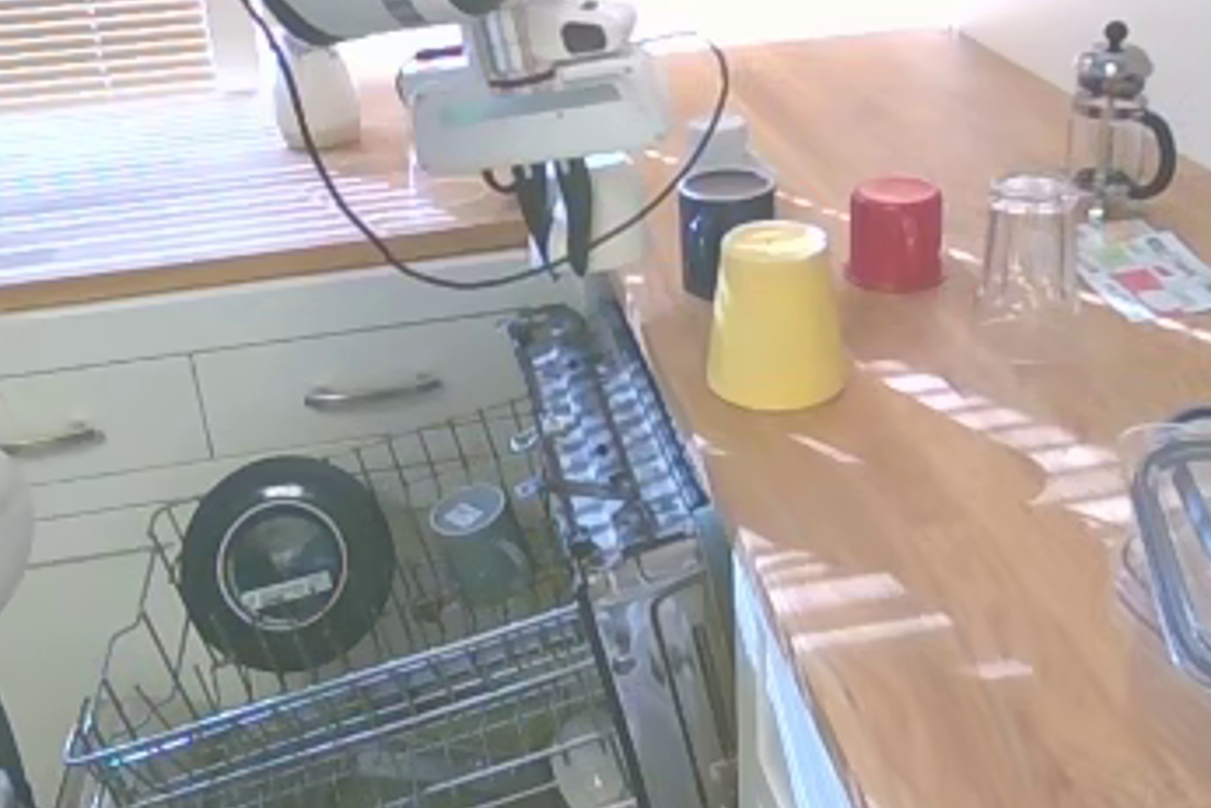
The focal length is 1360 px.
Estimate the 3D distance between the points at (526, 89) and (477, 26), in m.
0.07
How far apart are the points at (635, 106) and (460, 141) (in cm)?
14.2
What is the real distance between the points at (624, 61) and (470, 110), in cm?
13.2
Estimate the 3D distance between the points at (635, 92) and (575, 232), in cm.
12.9
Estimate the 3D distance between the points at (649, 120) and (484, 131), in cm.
12.9
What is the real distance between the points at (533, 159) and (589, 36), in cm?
11.8
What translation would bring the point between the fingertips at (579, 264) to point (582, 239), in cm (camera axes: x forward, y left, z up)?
-2.2, -0.4, 1.9
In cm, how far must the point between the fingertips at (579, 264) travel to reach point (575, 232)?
3.4
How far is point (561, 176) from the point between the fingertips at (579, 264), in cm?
7.9
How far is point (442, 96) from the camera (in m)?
1.03
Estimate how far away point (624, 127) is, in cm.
100.6
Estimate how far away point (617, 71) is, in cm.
98.7
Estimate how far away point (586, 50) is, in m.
0.97
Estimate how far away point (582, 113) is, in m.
1.01
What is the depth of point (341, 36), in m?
0.94
